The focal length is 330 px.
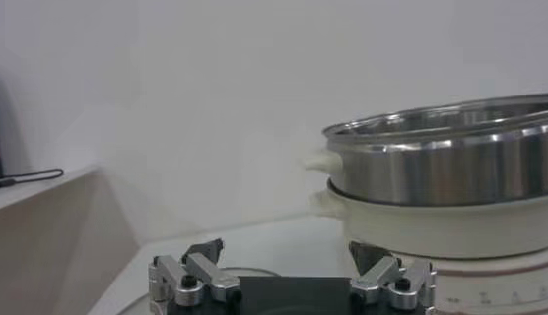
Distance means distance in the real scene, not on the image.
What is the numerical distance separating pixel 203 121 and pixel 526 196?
1.957ft

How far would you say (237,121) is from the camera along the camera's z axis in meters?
0.729

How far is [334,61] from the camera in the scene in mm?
716

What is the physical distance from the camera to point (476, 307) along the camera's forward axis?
1.015 ft

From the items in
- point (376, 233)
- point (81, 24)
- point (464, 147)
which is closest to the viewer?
point (464, 147)

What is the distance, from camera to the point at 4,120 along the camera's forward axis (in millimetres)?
720

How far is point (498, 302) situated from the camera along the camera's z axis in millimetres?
305

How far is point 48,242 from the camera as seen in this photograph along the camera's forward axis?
29.86 inches

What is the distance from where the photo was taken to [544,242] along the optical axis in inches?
11.76

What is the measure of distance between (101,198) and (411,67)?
0.764 m

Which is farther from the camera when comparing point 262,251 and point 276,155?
point 276,155

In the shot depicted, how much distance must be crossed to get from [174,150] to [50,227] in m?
0.353

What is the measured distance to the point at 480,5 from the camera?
2.283 feet

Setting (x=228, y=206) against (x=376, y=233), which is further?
(x=228, y=206)

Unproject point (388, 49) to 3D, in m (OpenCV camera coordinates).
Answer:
(0.251, -0.236, 0.714)

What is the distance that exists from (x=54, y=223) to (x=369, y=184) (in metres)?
0.748

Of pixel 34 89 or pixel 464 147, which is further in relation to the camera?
pixel 34 89

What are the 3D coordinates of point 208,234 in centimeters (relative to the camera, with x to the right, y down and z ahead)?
(-15.0, 17.7, 73.7)

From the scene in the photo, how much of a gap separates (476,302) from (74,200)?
0.793 metres

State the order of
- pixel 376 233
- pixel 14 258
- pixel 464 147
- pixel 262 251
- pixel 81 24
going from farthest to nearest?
pixel 14 258, pixel 81 24, pixel 262 251, pixel 376 233, pixel 464 147

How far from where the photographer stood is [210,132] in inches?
28.78

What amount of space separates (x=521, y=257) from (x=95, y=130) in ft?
2.559

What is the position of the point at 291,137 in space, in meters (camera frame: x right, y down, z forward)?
(0.039, -0.045, 0.737)
